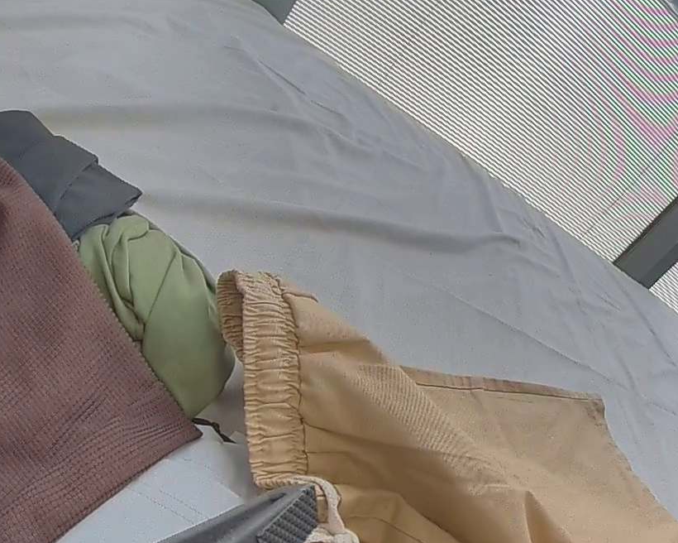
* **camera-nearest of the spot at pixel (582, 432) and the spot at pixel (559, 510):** The spot at pixel (559, 510)
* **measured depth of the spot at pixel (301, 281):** 0.392 m
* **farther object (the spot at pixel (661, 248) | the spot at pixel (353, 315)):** The spot at pixel (661, 248)
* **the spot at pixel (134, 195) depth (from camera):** 0.310 m
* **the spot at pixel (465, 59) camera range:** 1.054 m
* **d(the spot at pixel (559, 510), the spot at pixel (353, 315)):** 0.255 m
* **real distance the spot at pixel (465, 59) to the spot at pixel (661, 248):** 0.891 m
